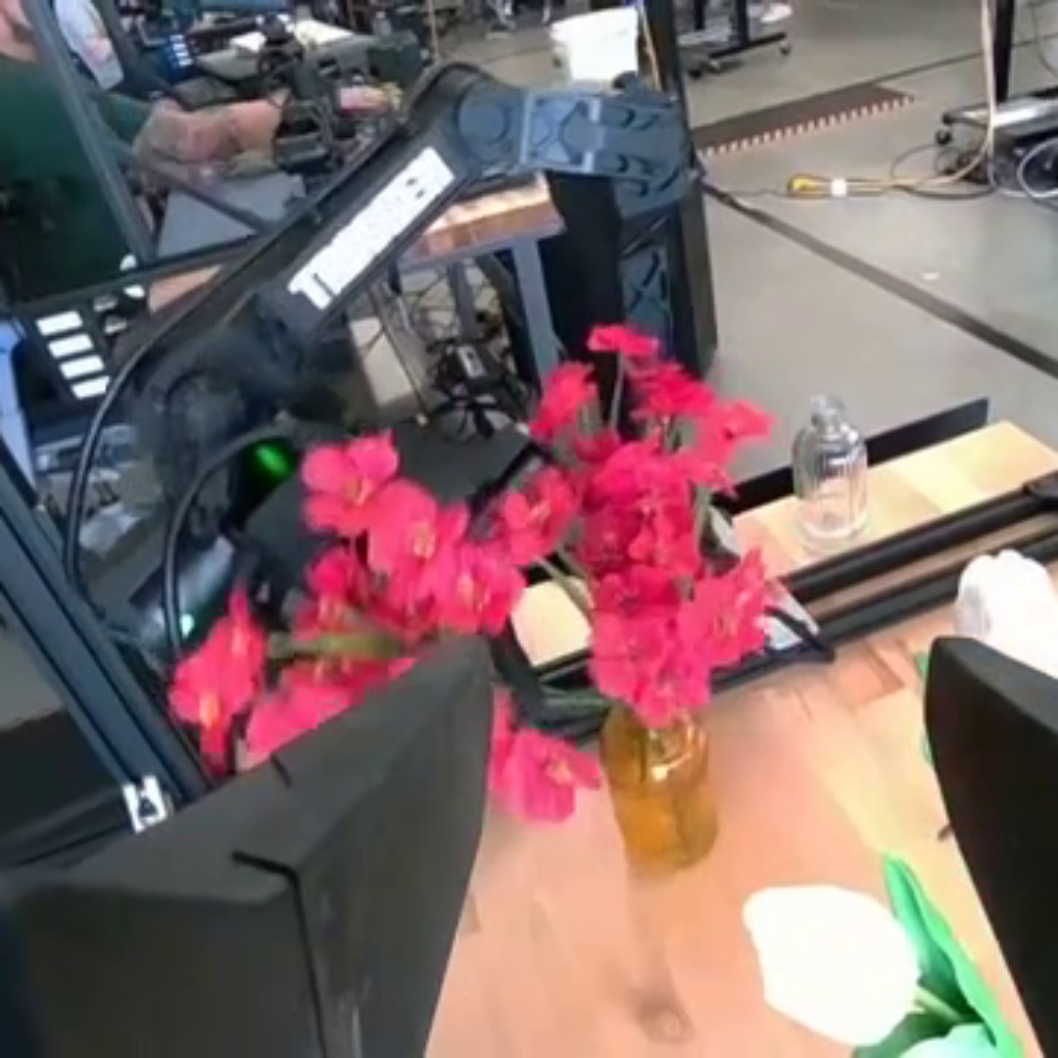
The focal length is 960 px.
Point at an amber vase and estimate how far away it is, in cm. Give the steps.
Position in the image: (659, 792)
Edges: (610, 792), (706, 780)
Size in pixels = sqrt((706 - 610)^2 + (792 - 780)^2) = 97 px
Physical size: about 5.9 cm
Distance from the camera = focal length * physical size / size in pixels = 960 * 5.9 / 97 = 58.4 cm
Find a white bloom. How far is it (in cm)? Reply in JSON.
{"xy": [841, 956], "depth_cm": 21.9}
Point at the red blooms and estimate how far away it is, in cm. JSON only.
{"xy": [624, 574], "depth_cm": 41.9}
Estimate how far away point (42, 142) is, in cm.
164.3
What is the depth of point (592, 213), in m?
0.512
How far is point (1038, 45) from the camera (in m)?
4.271
